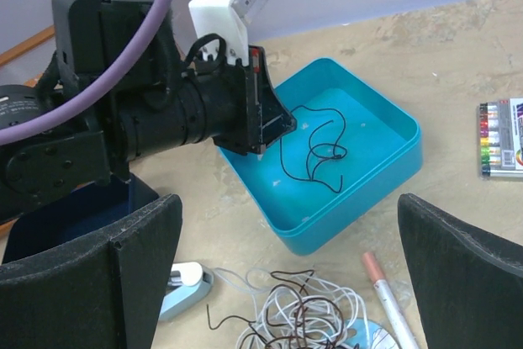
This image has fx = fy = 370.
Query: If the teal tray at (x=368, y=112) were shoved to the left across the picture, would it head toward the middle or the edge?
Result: the middle
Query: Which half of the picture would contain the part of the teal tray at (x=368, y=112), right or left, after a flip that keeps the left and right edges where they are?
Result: right
